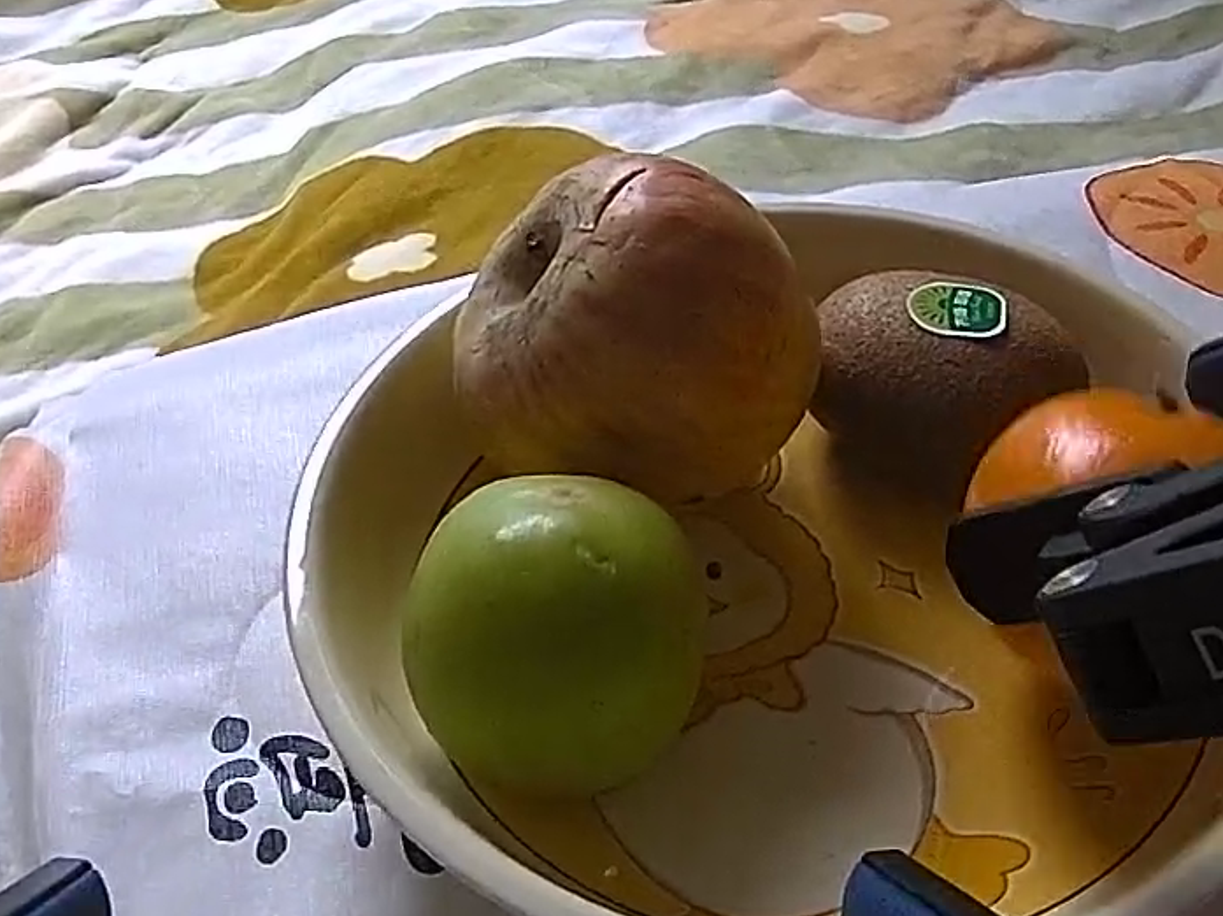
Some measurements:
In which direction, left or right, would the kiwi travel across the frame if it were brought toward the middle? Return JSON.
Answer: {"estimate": "left"}
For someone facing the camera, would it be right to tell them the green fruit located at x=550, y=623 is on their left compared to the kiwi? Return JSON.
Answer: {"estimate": "no"}
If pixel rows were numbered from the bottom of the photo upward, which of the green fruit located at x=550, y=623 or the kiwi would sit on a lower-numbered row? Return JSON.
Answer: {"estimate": "the green fruit"}
